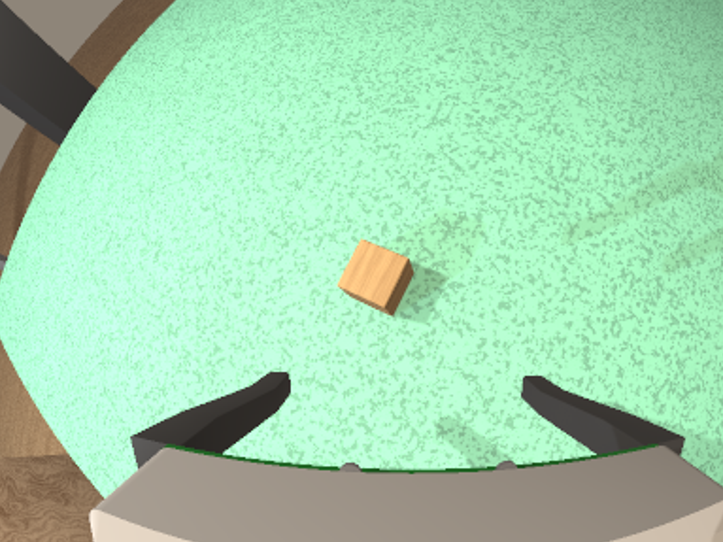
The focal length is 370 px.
Q1. What's the depth of the cube @ (x=376, y=276) in this frame (meters)? Digits only.
A1. 0.230

Q2. Is the point at (x=576, y=214) nearer than 0.098 meters to the camera or not? Write 1 for yes and 0 for no.
A2. 0

Q3. Depth of the point at (x=121, y=184) from the viewer (meters)? Digits only.
A3. 0.382

Q4. distance from camera to the point at (x=168, y=142) (meters)? Digits only.
A4. 0.378

